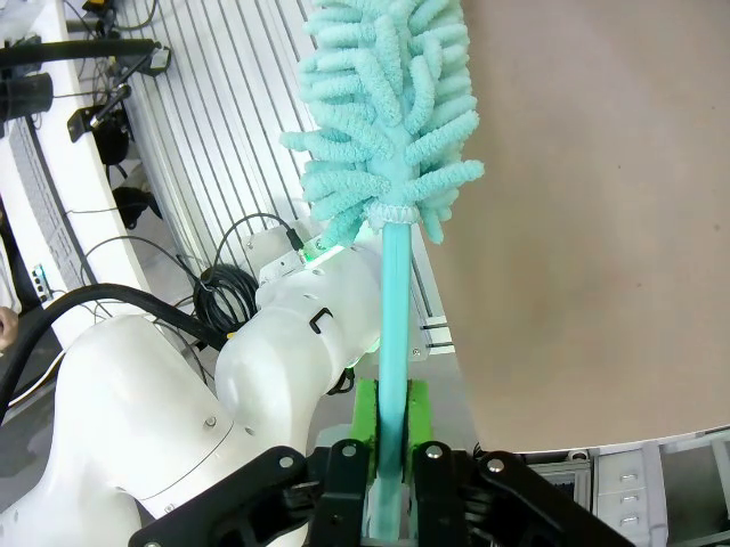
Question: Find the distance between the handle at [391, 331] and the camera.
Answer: Somewhere near 12.4 centimetres.

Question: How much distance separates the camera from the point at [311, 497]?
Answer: Estimated at 9.5 centimetres.

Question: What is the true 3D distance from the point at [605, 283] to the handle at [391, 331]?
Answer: It comes to 26.3 centimetres.

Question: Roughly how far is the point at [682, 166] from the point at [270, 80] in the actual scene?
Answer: Approximately 48.1 centimetres.

